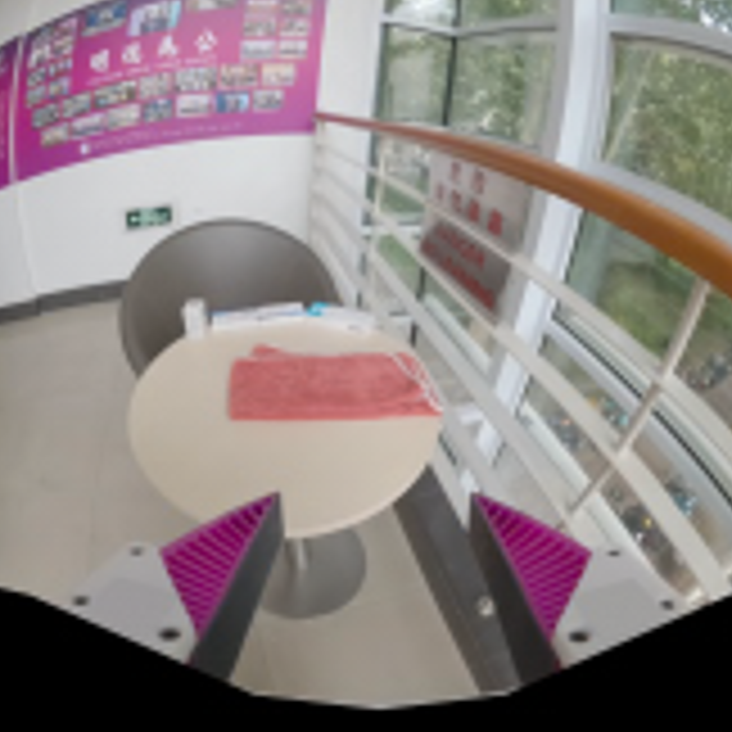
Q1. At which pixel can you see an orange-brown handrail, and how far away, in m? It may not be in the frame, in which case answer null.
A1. (643, 210), 0.38 meters

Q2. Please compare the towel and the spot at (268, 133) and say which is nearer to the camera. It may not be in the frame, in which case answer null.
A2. The towel.

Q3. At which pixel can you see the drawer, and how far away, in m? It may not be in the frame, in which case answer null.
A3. null

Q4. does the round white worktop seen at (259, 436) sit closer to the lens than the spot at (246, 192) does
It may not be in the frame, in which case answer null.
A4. Yep.

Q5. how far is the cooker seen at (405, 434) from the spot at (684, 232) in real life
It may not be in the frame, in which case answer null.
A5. null

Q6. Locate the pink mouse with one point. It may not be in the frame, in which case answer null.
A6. null

